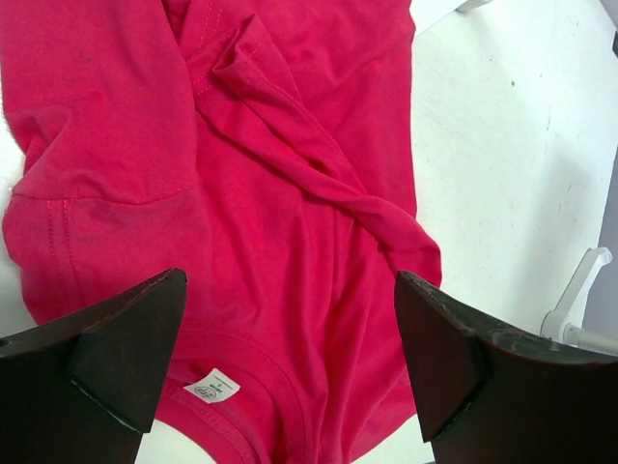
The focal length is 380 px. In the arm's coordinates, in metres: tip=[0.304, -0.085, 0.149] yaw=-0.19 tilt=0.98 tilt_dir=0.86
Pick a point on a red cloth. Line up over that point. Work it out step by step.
Red cloth: pixel (222, 140)
Spot straight below the gripper: (183, 249)
Gap right in the picture ≈ 0.027 m
Gap up in the picture ≈ 0.072 m
Picture right, in the arm's axes = (cos(yaw), sin(yaw)) = (cos(-0.19), sin(-0.19)) = (0.982, -0.189)
Picture up, in the arm's axes = (-sin(yaw), cos(yaw)) = (0.189, 0.982)
Move = gap right × picture right + gap up × picture up = 0.027 × (0.982, -0.189) + 0.072 × (0.189, 0.982) = (0.040, 0.066) m
Target = tip + move = (0.304, -0.085) + (0.040, 0.066) = (0.344, -0.019) m
Distance to move = √(0.040² + 0.066²) = 0.077 m
Lined up before moving (within 0.02 m)? 0.077 ≥ 0.02, so no
